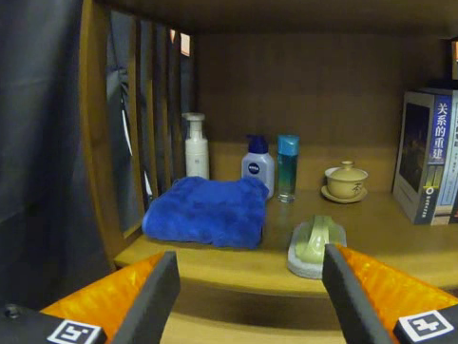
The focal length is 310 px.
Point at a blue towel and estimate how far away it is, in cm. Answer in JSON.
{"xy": [208, 211], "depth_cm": 40.7}
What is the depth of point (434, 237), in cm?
39.6
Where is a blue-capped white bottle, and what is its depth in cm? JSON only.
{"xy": [259, 162], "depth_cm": 56.9}
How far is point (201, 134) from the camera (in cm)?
58.9
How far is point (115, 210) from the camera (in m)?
0.36
